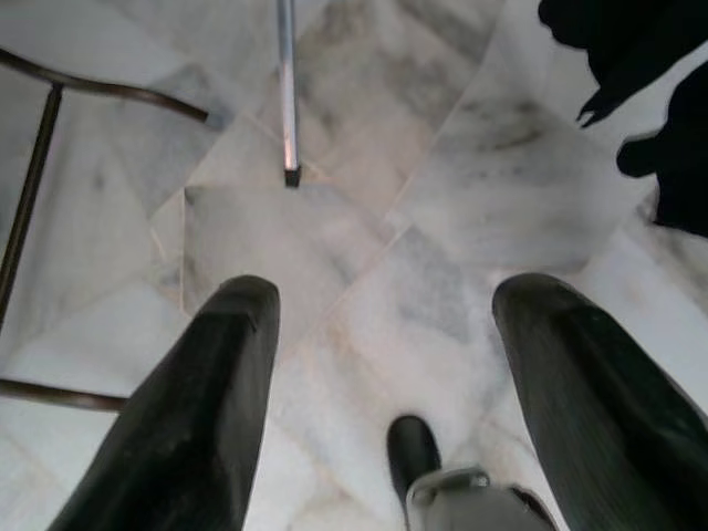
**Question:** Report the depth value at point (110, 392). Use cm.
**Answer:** Close to 64.8 centimetres.

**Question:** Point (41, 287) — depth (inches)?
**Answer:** It's roughly 27.2 inches from the lens.

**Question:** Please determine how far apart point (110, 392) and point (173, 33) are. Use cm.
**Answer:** 65.0 centimetres

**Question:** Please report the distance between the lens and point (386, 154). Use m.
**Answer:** Roughly 0.734 metres from the viewpoint.

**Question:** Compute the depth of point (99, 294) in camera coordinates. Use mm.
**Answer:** It's 686 millimetres away.

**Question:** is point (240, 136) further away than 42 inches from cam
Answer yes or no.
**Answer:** no

